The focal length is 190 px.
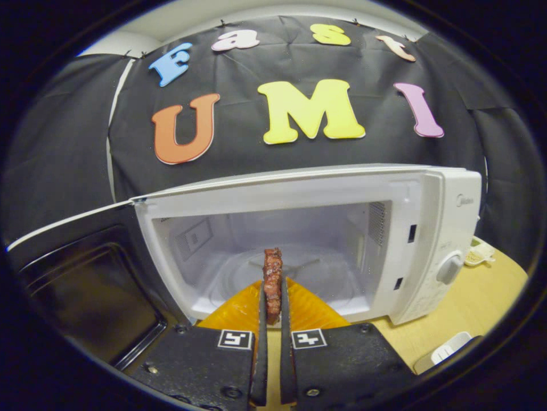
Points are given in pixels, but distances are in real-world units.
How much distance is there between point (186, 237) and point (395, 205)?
1.013 ft

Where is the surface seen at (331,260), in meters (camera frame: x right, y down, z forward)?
(0.121, 0.127, 0.353)

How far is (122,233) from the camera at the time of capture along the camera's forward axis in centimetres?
16.2

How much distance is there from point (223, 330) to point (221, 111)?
2.209ft

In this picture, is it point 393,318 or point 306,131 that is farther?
point 306,131

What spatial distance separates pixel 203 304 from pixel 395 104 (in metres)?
0.910

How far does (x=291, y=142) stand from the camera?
1.837 feet

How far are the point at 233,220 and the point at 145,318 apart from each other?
1.079 feet

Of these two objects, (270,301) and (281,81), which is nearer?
(270,301)

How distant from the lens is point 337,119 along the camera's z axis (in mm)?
528

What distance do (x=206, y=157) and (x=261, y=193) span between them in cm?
49.7

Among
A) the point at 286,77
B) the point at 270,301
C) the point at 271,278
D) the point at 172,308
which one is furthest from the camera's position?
the point at 286,77

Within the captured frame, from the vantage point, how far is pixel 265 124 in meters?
0.554

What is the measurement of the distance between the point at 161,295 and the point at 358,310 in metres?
0.282

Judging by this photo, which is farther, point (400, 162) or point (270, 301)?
point (400, 162)

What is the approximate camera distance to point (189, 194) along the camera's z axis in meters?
0.183

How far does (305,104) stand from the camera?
52.7 centimetres

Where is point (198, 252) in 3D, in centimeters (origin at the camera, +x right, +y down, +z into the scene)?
(-14.3, 10.1, 31.7)

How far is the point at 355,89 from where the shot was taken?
0.498m

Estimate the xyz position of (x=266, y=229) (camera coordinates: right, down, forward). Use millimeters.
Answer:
(-18, 67, 453)

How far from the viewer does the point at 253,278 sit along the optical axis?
32.2 cm

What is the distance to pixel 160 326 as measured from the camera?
0.546ft

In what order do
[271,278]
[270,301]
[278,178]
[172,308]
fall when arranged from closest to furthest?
1. [270,301]
2. [271,278]
3. [278,178]
4. [172,308]
